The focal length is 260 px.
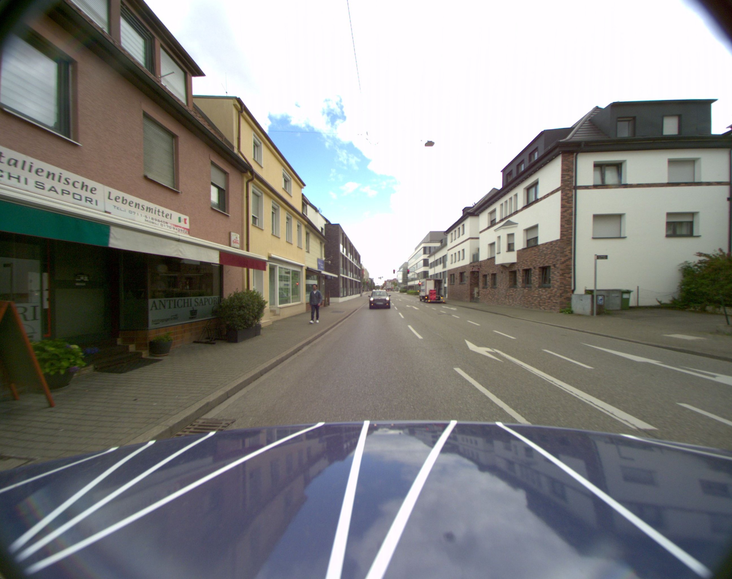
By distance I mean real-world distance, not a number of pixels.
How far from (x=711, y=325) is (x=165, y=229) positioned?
17061 mm

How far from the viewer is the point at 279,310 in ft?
40.1

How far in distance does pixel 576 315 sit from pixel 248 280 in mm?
15314

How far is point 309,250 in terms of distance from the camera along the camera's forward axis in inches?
699

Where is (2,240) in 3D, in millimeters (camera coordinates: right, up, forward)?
(-3575, 511, 2520)

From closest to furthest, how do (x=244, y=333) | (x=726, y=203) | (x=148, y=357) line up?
(x=148, y=357) < (x=244, y=333) < (x=726, y=203)

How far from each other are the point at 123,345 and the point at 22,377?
2.69 metres

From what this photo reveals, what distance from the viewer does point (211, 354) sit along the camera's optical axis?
646cm

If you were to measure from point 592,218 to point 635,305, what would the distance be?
5.24 metres

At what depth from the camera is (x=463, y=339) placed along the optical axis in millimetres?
7937

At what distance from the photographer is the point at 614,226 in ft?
47.8

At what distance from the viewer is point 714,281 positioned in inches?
484

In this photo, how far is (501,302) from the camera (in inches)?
851

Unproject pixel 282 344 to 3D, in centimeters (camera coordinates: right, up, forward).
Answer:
(-255, -156, 771)

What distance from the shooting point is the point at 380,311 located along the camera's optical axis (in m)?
18.8

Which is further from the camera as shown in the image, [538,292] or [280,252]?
[538,292]

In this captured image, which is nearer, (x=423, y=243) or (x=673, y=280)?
(x=673, y=280)

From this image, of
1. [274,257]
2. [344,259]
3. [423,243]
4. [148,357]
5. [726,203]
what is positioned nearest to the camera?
[148,357]

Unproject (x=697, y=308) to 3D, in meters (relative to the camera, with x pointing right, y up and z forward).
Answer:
(16.63, -0.80, 12.96)

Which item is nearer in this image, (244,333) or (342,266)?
(244,333)

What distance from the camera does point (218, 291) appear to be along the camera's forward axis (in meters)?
7.95

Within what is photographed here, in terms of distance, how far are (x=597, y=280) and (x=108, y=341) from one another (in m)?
18.0

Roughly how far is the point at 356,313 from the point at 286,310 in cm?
603
